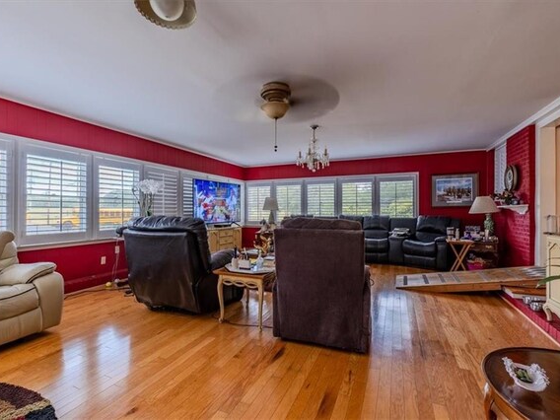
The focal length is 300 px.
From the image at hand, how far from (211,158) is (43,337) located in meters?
5.06

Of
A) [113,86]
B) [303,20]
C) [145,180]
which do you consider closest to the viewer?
[303,20]

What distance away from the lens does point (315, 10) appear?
1941mm

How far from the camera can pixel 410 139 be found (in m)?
5.54

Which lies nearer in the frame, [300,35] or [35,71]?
[300,35]

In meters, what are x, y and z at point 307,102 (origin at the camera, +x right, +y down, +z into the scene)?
(0.32, -1.29, 3.56)

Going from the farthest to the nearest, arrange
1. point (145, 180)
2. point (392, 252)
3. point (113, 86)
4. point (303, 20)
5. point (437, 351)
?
point (392, 252) > point (145, 180) > point (113, 86) > point (437, 351) > point (303, 20)

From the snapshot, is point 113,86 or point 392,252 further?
point 392,252

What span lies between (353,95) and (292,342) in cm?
269

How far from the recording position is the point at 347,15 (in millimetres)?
1990

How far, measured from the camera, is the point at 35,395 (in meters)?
1.80

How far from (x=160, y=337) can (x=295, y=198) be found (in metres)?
5.77

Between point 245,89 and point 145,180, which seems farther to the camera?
point 145,180

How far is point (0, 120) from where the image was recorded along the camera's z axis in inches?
131

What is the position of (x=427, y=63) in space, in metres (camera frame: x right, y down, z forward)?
(1.30, -1.30, 2.67)

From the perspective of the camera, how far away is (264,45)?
2.34 meters

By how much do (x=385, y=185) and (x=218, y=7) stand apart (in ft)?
19.9

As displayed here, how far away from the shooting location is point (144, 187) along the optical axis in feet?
15.8

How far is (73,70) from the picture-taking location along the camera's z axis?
2718mm

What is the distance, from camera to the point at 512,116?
428 centimetres

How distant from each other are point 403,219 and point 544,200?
2.61 metres

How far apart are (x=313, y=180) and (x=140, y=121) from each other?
462 cm

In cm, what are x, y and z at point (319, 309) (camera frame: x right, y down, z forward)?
(33, 83, 248)
